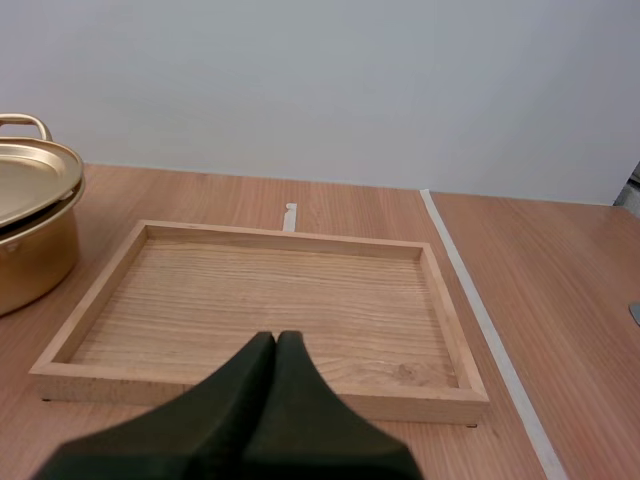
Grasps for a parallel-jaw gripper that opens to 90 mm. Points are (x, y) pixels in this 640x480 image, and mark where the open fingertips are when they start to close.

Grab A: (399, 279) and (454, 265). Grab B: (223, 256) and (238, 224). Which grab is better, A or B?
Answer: A

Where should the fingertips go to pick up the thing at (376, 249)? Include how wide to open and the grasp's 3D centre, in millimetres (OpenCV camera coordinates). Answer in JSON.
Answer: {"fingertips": [[260, 260], [269, 227]], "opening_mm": 50, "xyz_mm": [-52, 0, 348]}

